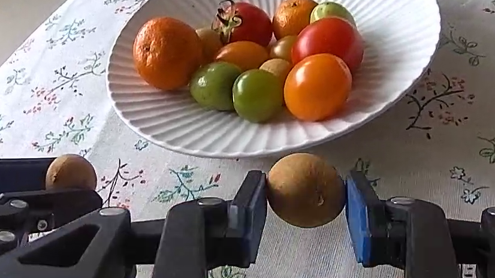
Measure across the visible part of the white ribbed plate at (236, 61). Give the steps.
Actual size ≈ 20.2 cm
Edge pixels: (109, 97), (438, 5)
Size in pixels = √((438 − 109)² + (97 − 5)²) = 342 px
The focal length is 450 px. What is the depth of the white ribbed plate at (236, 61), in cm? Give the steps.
Distance from the camera = focal length × actual size ÷ size in pixels = 450 × 20.2 ÷ 342 = 26.6 cm
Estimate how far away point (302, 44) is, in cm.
24.1
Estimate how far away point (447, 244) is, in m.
0.076
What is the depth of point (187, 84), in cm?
27.0
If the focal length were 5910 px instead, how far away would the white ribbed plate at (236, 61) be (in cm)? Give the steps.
Distance from the camera = focal length × actual size ÷ size in pixels = 5910 × 20.2 ÷ 342 = 349.1 cm
